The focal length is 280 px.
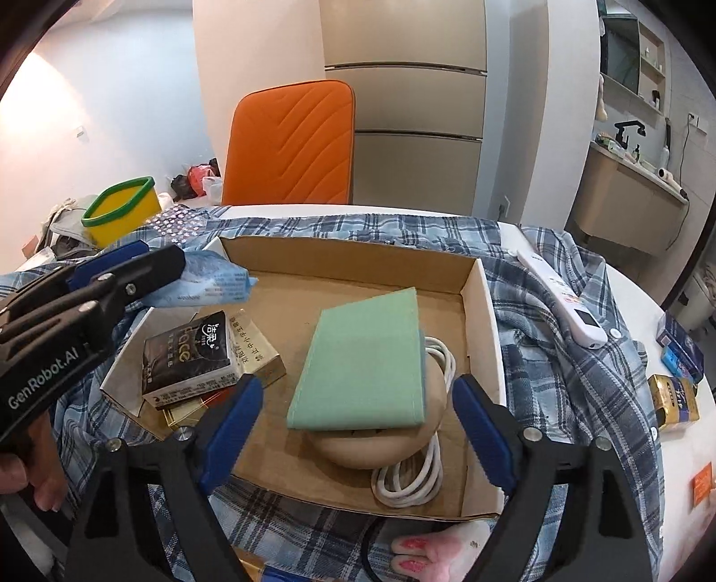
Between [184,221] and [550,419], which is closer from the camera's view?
[550,419]

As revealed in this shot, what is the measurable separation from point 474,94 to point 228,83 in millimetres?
1316

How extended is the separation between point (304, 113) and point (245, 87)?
3.847ft

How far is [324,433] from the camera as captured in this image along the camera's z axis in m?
0.127

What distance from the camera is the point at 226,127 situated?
4.181ft

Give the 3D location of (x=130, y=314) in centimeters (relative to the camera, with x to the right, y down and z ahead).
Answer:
(-23.2, 1.3, 20.9)

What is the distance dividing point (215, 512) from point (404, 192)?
101.5 cm

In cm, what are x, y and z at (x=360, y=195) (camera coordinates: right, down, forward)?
(0.9, -40.2, 98.4)

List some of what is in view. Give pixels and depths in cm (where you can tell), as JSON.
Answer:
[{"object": "black tissue pack", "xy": [188, 353], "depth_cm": 13.5}, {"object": "folded green cloth", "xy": [365, 363], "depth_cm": 14.3}, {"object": "gold box", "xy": [674, 398]}, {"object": "white cable", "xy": [412, 488]}, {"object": "white remote", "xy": [564, 300], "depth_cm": 18.1}]

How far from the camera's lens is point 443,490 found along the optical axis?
120mm

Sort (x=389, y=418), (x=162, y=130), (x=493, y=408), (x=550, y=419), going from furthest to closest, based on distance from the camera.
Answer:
(x=162, y=130)
(x=550, y=419)
(x=389, y=418)
(x=493, y=408)

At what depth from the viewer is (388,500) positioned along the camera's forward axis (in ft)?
0.361

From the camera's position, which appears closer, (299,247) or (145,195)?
(299,247)

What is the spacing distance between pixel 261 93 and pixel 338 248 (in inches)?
20.34

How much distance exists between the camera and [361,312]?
0.584ft

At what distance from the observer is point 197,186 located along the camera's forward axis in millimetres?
2264

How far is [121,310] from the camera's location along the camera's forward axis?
8.5 centimetres

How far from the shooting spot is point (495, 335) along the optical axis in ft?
0.478
